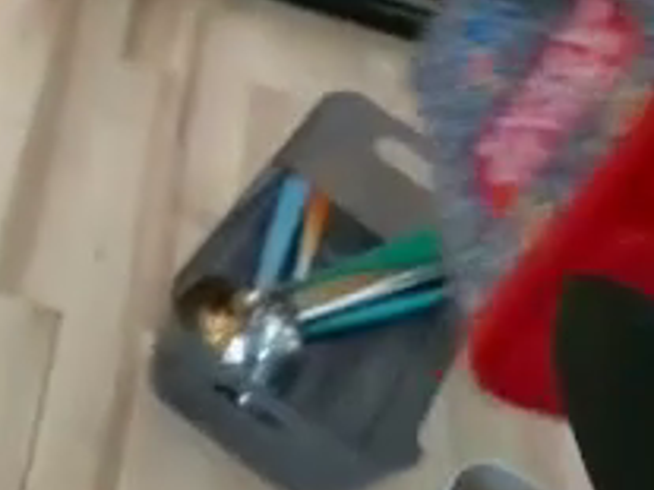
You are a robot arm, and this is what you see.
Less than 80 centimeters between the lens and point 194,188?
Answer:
yes
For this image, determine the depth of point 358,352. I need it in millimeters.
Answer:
599 millimeters
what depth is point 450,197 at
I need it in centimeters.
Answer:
17.2 centimeters
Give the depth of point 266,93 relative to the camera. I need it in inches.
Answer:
26.5 inches
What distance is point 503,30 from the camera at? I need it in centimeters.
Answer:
17.4 centimeters
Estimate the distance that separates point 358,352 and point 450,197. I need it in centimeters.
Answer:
43.2 centimeters
